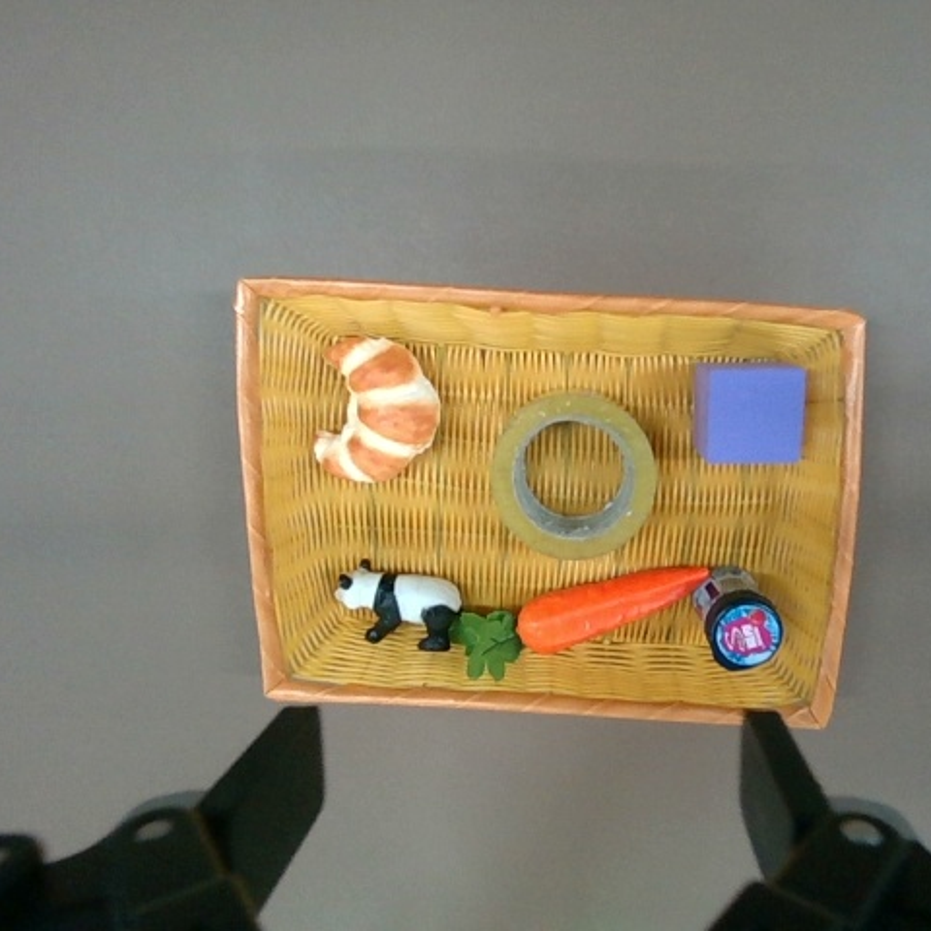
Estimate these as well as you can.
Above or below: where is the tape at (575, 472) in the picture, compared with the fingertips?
Above

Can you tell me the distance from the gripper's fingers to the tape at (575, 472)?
Roughly 39.2 centimetres

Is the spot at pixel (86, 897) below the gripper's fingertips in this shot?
Yes

